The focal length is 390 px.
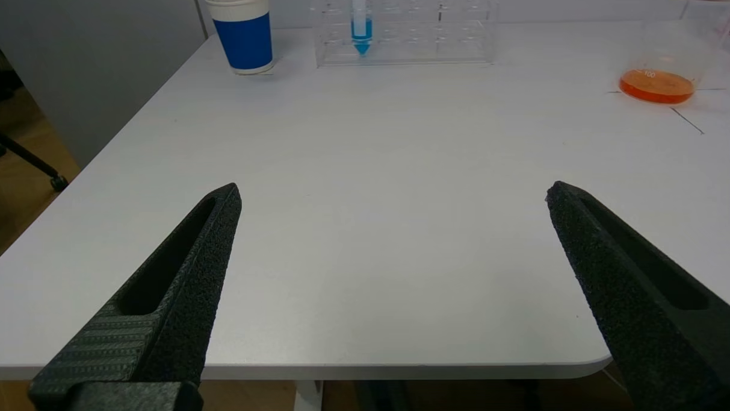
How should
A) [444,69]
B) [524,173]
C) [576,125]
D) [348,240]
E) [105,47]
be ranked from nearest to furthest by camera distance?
[348,240]
[524,173]
[576,125]
[444,69]
[105,47]

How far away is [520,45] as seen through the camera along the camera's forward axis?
584 millimetres

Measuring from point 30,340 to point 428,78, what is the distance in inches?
18.40

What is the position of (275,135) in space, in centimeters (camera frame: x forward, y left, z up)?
(41.3, 9.4, 7.4)

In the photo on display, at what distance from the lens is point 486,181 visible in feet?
1.119

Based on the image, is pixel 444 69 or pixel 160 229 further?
pixel 444 69

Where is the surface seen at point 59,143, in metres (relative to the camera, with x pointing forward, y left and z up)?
(2.035, 1.615, 0.329)

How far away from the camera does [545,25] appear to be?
0.655m

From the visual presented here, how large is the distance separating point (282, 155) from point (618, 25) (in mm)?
623

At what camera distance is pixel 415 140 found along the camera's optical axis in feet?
1.296

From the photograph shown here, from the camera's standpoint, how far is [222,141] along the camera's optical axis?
409 mm

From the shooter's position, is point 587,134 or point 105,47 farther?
point 105,47

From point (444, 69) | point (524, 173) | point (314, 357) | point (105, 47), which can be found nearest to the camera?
point (314, 357)

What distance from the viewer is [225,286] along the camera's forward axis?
0.870 ft

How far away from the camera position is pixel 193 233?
3.85 inches

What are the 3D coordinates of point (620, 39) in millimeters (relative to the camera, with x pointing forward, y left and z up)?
(593, -395, 257)

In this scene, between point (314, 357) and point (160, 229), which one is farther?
point (160, 229)

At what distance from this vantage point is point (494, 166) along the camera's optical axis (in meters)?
0.356

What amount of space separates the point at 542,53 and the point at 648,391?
1.902ft

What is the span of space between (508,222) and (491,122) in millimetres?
154

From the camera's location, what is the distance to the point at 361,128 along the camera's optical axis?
416 mm

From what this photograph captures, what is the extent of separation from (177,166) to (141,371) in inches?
13.79

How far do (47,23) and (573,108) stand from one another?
0.923 meters
